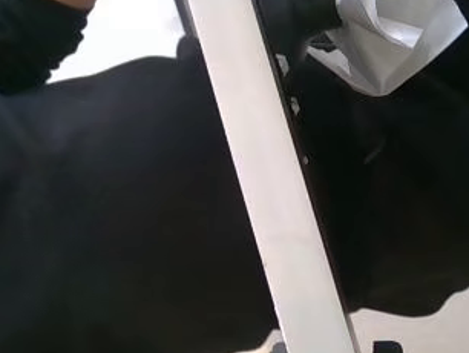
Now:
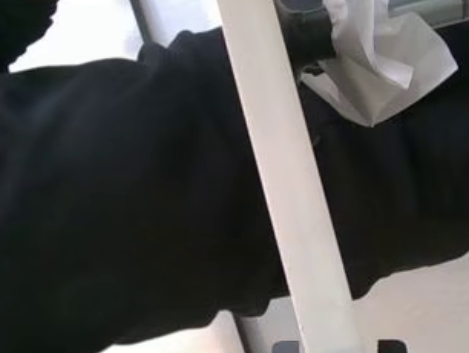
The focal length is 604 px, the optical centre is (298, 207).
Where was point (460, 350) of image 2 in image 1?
out of view
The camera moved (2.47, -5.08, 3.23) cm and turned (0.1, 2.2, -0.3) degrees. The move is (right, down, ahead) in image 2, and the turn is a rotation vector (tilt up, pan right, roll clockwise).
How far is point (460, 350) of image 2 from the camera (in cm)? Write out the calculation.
In image 1: out of view, so can't triangulate
Estimated depth ≈ 125.2 cm
